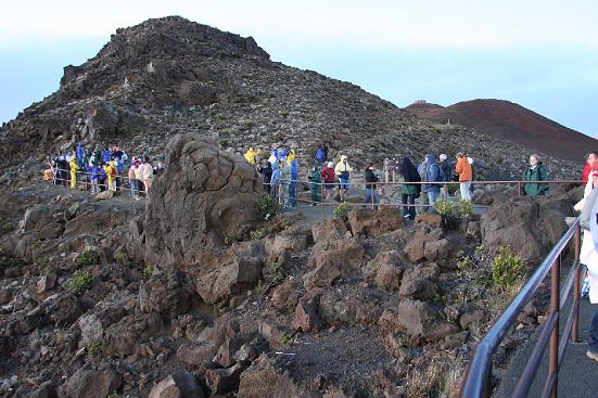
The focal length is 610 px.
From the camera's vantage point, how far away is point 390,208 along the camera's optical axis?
13.1m

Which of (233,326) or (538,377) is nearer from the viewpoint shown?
(538,377)

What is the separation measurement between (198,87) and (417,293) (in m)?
38.8

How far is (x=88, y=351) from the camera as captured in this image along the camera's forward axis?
12407 millimetres

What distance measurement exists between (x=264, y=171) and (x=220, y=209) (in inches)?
244

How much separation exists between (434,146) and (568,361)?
34648mm

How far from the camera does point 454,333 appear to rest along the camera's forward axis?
8.84m

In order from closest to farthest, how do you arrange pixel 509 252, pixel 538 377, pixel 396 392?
pixel 538 377, pixel 396 392, pixel 509 252

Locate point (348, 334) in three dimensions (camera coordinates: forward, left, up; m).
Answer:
(9.80, -0.80, -2.17)

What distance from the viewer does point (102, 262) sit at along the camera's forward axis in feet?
53.7

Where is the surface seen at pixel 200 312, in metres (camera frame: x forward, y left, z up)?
(12.68, 2.05, -2.37)

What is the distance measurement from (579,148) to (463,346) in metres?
52.9

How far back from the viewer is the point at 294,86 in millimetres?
49687

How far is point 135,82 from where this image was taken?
152 ft

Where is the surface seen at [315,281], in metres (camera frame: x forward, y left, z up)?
(11.25, -0.30, -1.52)

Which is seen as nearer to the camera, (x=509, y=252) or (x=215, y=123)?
(x=509, y=252)

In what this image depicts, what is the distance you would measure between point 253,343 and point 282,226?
507 centimetres

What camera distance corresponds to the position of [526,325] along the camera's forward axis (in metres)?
7.89

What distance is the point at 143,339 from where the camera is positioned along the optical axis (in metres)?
11.9

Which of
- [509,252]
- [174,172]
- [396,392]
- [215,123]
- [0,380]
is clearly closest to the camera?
[396,392]

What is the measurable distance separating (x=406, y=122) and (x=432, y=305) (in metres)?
38.5

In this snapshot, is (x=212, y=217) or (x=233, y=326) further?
(x=212, y=217)

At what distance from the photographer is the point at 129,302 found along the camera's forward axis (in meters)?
13.3
